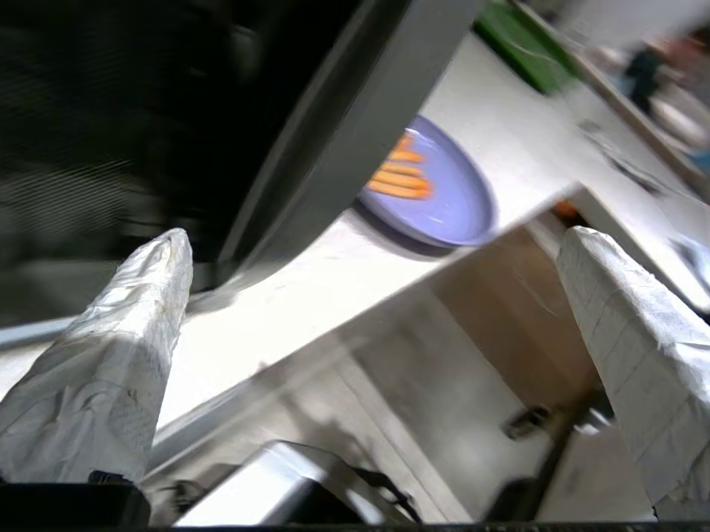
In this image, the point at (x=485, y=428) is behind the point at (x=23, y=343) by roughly 1.258 m.
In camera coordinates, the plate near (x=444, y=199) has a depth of 0.500 m.
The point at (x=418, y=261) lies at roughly 0.430 m from the camera.
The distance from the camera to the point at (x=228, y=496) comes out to 0.797 m.
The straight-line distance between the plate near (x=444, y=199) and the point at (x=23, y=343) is 0.387 m.
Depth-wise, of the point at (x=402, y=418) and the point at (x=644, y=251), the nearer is the point at (x=644, y=251).
